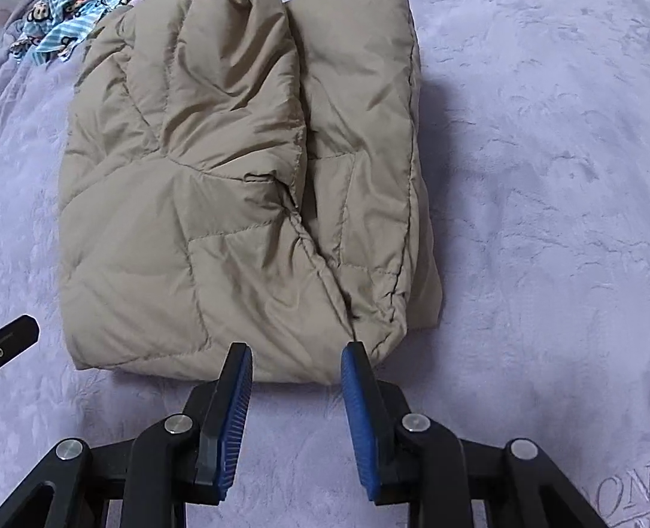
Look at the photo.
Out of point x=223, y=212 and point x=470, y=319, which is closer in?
point x=223, y=212
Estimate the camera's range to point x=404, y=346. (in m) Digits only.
0.223
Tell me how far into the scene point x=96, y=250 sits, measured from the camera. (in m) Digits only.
0.195
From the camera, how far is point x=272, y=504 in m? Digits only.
0.216
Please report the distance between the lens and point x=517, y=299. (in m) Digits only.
0.210
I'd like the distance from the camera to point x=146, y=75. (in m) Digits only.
0.193
